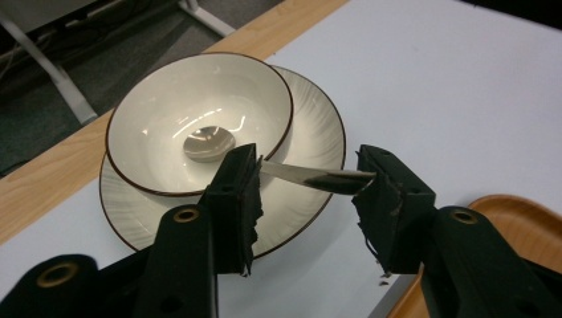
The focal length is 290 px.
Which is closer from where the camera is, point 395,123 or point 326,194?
point 326,194

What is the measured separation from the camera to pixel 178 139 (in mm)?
213

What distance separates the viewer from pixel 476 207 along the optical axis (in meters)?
0.18

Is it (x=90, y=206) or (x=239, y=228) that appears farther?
(x=90, y=206)

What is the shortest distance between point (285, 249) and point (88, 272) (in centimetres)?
15.1

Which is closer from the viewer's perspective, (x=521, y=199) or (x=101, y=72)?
(x=521, y=199)

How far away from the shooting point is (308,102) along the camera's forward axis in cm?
23.4

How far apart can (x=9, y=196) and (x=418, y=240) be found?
350 mm

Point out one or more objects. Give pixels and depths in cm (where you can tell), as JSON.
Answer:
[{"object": "bowl", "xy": [165, 105], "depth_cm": 20.5}, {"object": "spoon", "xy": [302, 175]}]

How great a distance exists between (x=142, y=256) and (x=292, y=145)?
0.17 m

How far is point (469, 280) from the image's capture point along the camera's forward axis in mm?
54

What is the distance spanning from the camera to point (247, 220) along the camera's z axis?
82 mm

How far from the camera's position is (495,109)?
0.800 feet

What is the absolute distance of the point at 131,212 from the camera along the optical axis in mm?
197

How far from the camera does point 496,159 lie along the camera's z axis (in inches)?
8.54

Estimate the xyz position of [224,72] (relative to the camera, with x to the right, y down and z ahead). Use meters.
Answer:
(-0.041, -0.063, 0.208)

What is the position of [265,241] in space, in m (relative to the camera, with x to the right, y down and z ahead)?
(-0.009, 0.051, 0.177)

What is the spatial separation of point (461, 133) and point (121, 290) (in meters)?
0.26
